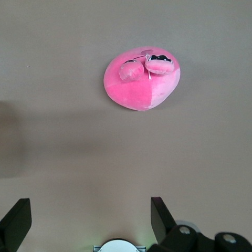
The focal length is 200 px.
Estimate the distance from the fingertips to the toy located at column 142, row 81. 330 mm
